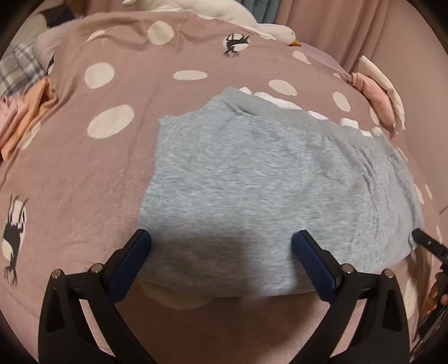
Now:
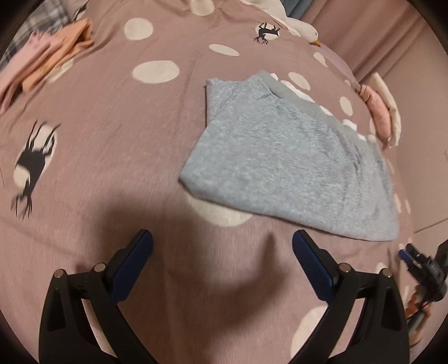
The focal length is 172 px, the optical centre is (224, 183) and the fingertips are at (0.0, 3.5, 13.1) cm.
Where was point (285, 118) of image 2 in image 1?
[263, 142]
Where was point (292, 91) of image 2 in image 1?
[270, 103]
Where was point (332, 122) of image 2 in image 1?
[327, 128]
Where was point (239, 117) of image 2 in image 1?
[197, 155]
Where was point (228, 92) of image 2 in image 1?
[181, 129]
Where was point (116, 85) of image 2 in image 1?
[72, 147]
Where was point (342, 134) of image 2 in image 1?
[342, 141]
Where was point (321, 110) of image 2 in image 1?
[311, 116]
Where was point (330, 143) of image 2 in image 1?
[328, 159]
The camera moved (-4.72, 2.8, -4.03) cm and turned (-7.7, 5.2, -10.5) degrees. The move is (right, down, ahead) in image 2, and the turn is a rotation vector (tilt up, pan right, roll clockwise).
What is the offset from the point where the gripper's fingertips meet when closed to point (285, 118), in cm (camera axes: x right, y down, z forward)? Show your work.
Match in image 1: (263, 142)
Lens distortion: too large to triangulate
Depth by eye ~ 19.9 cm
Right of the camera ~ 7.8 cm
Down from the camera ~ -8.3 cm
From the fingertips = (right, down, depth) - fingertips = (7.8, -8.3, 19.9) - (0.0, 3.5, 13.1) = (7.8, -11.8, 6.8) cm
Is that point where the fingertips would close? no
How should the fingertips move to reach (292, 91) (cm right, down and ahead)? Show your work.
Match in image 1: (270, 103)
Lens distortion: too large to triangulate
Depth by eye ~ 23.6 cm
Right of the camera ~ 11.1 cm
Down from the camera ~ -14.9 cm
From the fingertips = (right, down, depth) - fingertips = (11.1, -14.9, 23.6) - (0.0, 3.5, 13.1) = (11.1, -18.4, 10.5) cm
Is that point where the fingertips would close? no
